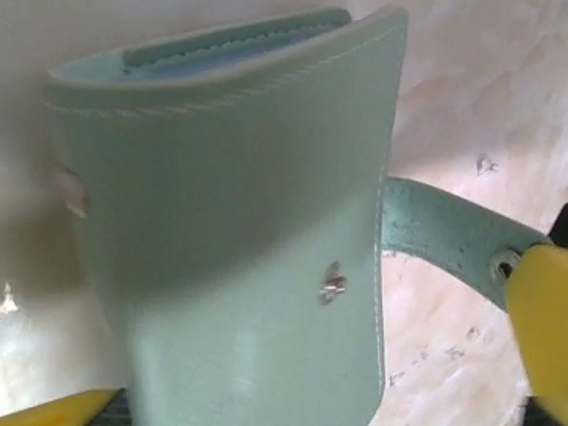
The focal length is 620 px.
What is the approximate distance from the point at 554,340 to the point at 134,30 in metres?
0.096

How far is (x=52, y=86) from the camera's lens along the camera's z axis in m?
0.091

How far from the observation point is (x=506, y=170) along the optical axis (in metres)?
0.211

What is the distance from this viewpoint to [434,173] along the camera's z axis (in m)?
0.182

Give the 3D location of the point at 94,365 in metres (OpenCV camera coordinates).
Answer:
(-0.037, 0.030, 0.123)

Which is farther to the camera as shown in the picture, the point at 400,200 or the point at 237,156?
the point at 400,200

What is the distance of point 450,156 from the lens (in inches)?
7.27

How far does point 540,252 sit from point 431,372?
4.25 inches

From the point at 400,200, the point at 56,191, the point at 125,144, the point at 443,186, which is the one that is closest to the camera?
the point at 125,144

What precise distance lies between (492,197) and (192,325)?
0.142 meters

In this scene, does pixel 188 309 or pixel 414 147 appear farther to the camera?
pixel 414 147

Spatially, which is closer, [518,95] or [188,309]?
[188,309]

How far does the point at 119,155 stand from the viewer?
8.6cm

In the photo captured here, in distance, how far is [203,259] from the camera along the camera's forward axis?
97 millimetres

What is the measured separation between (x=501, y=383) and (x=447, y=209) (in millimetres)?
154

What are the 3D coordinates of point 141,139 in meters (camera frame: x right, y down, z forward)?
(-0.019, -0.010, 0.085)

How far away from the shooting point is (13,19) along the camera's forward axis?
0.306 feet

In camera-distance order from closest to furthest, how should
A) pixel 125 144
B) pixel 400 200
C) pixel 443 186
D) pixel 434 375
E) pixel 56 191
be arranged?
1. pixel 125 144
2. pixel 56 191
3. pixel 400 200
4. pixel 443 186
5. pixel 434 375

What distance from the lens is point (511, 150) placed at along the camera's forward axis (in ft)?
0.685

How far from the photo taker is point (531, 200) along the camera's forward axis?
0.232 metres

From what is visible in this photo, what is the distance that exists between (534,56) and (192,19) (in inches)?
5.27

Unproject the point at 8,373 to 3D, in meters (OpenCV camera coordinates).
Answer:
(-0.049, 0.028, 0.112)

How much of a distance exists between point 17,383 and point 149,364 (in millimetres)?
30
